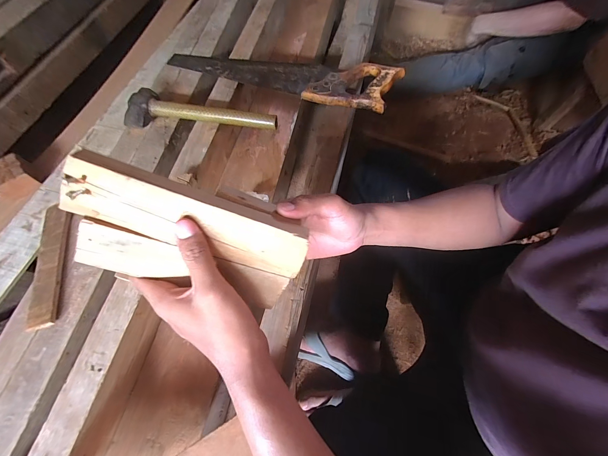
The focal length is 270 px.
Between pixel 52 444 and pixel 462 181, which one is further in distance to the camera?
pixel 462 181

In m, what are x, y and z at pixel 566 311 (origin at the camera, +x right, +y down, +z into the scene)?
(0.210, 0.067, 0.215)

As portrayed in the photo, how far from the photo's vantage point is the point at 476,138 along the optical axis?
1045 mm

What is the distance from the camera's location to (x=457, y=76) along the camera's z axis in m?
1.05

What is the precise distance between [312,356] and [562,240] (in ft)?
1.87

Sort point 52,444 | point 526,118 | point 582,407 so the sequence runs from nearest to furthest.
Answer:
point 582,407, point 52,444, point 526,118

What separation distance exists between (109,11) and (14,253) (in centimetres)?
77.3

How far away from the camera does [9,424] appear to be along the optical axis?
0.34 metres

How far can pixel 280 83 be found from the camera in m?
0.57

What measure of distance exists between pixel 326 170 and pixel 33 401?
52.9cm

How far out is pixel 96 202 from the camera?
211 mm

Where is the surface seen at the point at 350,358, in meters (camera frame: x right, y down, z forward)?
(0.108, 0.303, 0.629)

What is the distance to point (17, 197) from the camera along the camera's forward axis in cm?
65.1

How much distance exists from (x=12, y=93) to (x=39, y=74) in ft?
0.29

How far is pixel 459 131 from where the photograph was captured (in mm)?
1060

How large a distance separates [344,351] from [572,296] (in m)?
0.49

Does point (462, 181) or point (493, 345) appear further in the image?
point (462, 181)

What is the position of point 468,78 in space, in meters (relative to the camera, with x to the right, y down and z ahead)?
(0.642, -0.580, 1.052)

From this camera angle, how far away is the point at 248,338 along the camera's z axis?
0.743ft

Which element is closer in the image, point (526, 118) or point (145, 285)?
point (145, 285)

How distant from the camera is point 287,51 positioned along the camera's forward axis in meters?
0.75

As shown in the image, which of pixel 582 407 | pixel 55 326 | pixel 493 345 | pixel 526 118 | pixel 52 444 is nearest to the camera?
pixel 582 407

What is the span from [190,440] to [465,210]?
1.571ft
